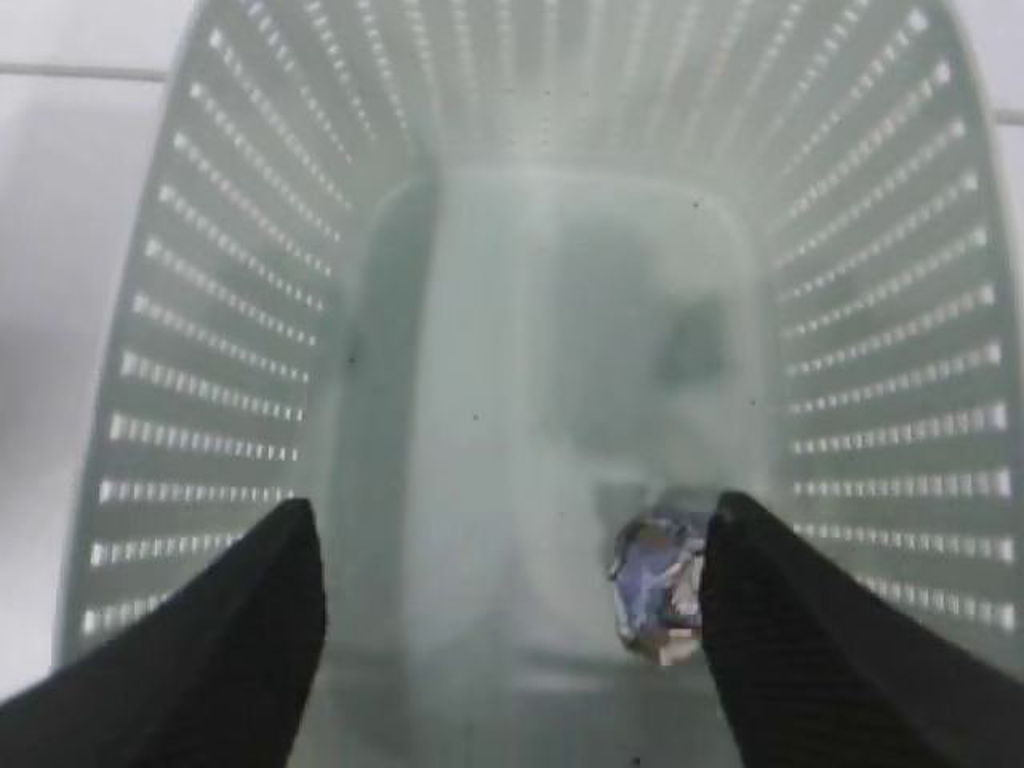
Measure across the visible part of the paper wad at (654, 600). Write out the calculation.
Physical span ≈ 4.0 cm
Opposite edges: (649, 660), (663, 504)
Span in pixels = sqrt((663 - 649)^2 + (660 - 504)^2) = 157 px
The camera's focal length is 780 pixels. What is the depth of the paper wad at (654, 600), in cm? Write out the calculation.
Distance from the camera = focal length * physical span / span in pixels = 780 * 4.0 / 157 = 19.9 cm
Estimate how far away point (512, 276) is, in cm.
23.0
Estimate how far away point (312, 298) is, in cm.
21.9
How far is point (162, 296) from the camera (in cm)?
15.3
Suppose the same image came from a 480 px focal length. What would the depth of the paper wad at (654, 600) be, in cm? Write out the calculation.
Distance from the camera = focal length * physical span / span in pixels = 480 * 4.0 / 157 = 12.2 cm
